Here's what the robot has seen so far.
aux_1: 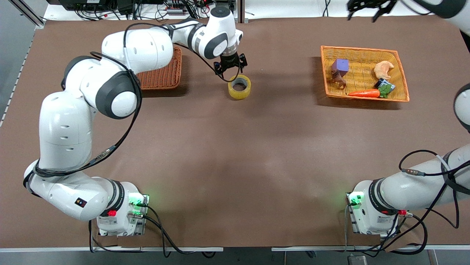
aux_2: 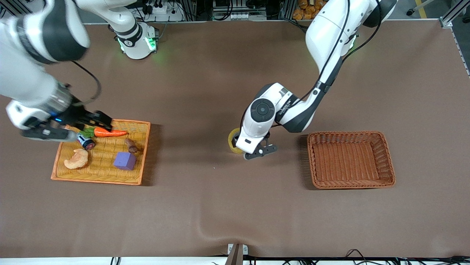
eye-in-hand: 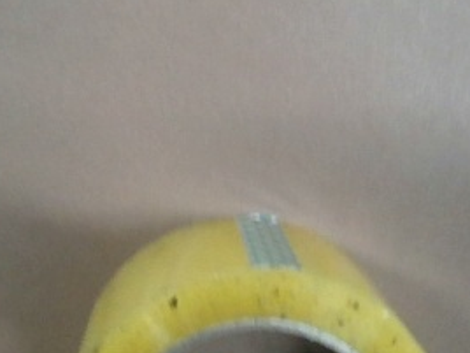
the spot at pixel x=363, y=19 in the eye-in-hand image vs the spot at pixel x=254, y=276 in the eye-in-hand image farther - the spot at pixel x=363, y=19 in the eye-in-hand image
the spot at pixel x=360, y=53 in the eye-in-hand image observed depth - 21 cm
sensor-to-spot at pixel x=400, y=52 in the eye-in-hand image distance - 21 cm
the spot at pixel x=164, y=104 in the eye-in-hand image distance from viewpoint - 21 cm
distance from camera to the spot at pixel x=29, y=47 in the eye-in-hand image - 20 cm
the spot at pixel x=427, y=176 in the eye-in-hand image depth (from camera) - 22 cm
